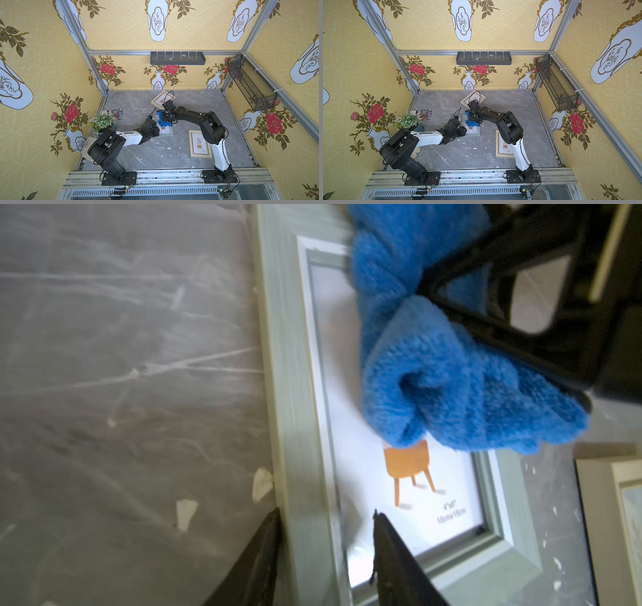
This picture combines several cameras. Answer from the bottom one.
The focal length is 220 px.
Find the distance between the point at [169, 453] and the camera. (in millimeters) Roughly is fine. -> 85
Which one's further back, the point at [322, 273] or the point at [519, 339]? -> point at [322, 273]
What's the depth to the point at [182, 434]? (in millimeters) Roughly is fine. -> 88
